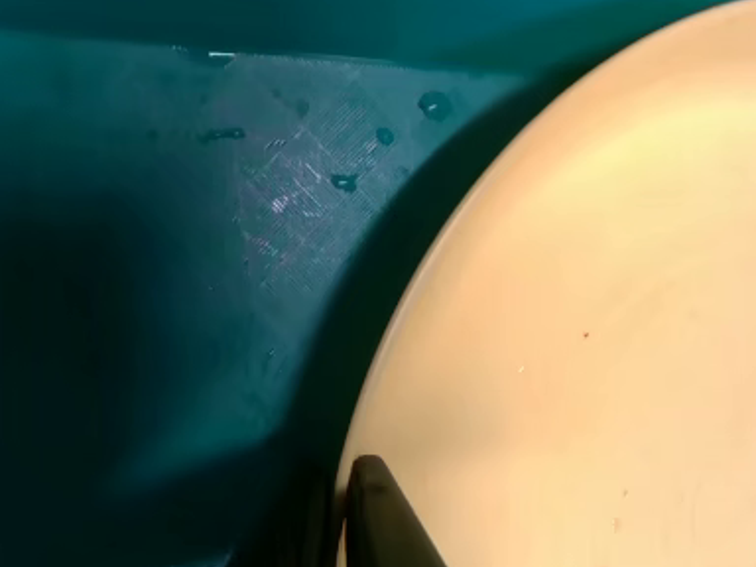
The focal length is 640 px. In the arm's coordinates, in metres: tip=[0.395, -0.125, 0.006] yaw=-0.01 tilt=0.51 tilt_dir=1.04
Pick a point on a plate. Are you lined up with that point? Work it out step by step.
Plate: at (690, 337)
Spot straight below the gripper: (317, 466)
Offset right in the picture: about 0.072 m
Offset up in the picture: about 0.020 m
Picture right, in the arm's axes = (cos(yaw), sin(yaw)) = (cos(-0.01), sin(-0.01)) = (1.000, -0.010)
Picture up, in the arm's axes = (-sin(yaw), cos(yaw)) = (0.010, 1.000)
Move = offset right * picture right + offset up * picture up = 0.072 * (1.000, -0.010) + 0.020 * (0.010, 1.000) = (0.072, 0.019) m
Goal = tip + move = (0.395, -0.125) + (0.072, 0.019) = (0.467, -0.106) m
Distance to move = sqrt(0.072^2 + 0.019^2) = 0.074 m
Lined up (within 0.02 m)? 0.074 >= 0.02, so no
